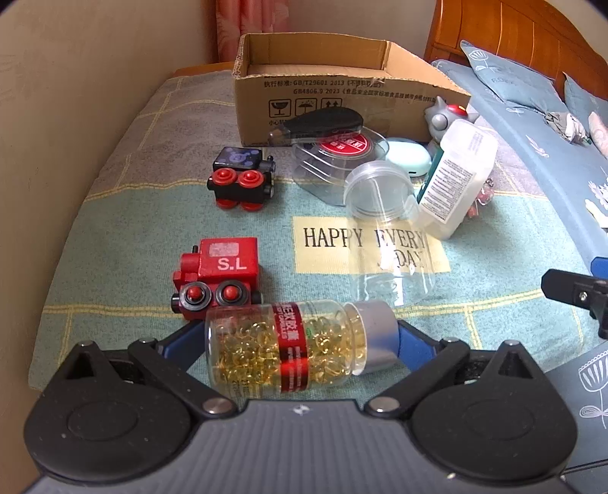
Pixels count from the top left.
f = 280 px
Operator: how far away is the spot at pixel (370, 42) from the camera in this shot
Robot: about 15.0 in
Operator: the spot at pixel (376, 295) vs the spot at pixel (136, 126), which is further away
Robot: the spot at pixel (136, 126)
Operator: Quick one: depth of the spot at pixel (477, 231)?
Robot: about 8.9 in
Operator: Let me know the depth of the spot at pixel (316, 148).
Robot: about 8.4 in
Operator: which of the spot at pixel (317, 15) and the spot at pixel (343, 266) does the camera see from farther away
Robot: the spot at pixel (317, 15)
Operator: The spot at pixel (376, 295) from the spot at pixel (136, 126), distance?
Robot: about 14.0 in
